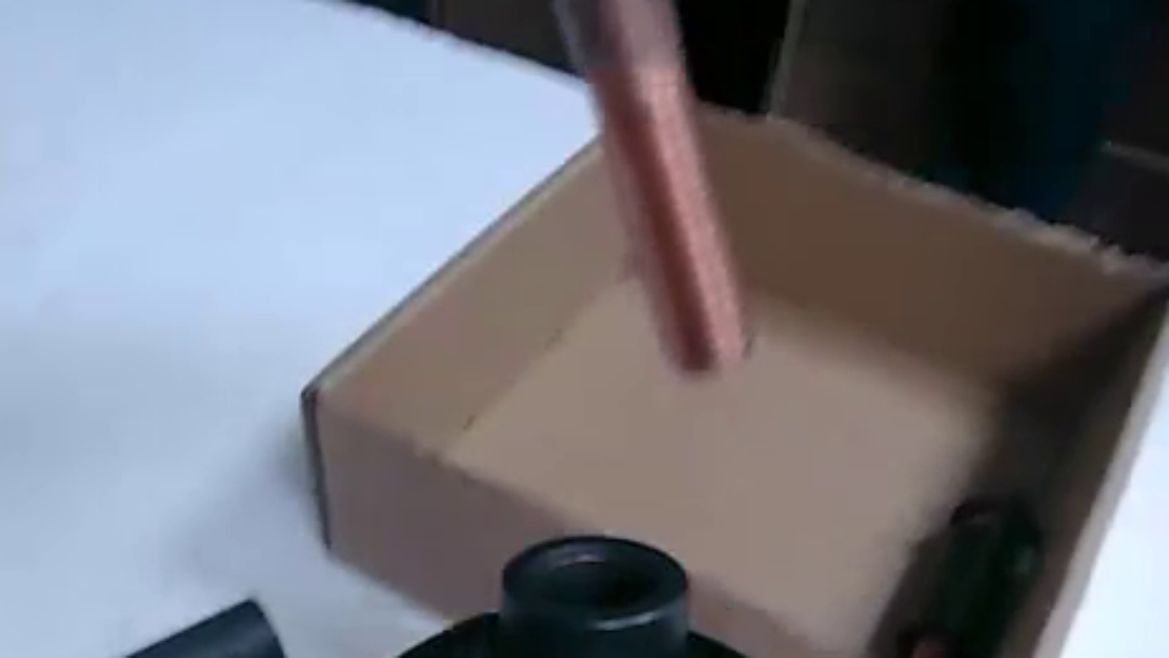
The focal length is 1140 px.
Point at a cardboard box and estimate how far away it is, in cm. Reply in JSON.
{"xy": [950, 350], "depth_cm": 34.1}
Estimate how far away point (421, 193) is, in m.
0.398
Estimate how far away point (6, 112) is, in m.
0.401
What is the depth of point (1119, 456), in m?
0.248
